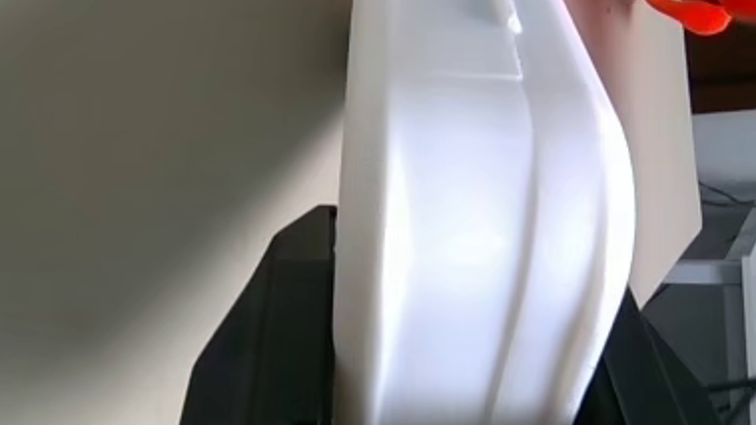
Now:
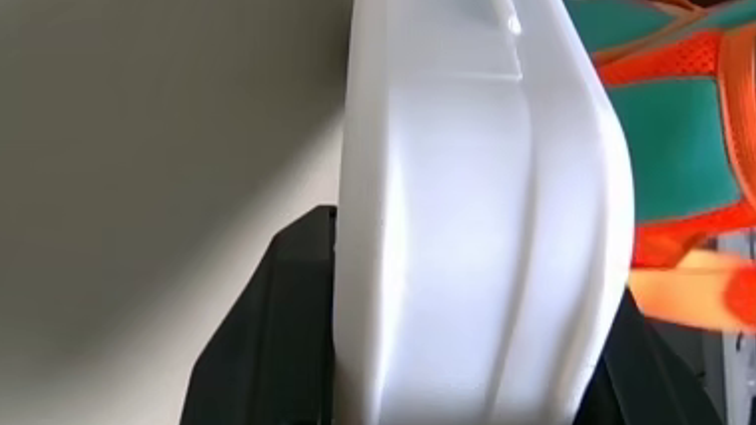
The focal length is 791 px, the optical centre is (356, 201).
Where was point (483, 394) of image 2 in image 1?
moved
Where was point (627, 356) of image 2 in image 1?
on the gripper
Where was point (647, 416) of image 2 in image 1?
on the gripper
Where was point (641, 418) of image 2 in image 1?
on the gripper
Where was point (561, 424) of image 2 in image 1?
on the gripper
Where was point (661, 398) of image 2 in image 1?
on the gripper
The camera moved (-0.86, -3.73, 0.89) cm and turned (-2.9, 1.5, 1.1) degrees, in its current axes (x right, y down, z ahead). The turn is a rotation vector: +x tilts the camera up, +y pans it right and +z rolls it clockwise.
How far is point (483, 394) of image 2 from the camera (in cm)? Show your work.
Same point in image 1: it moved, so can't triangulate
Estimated depth ≈ 8.4 cm
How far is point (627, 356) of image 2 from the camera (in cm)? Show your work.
Same point in image 1: it moves with the camera, so can't triangulate
Estimated depth ≈ 9.5 cm
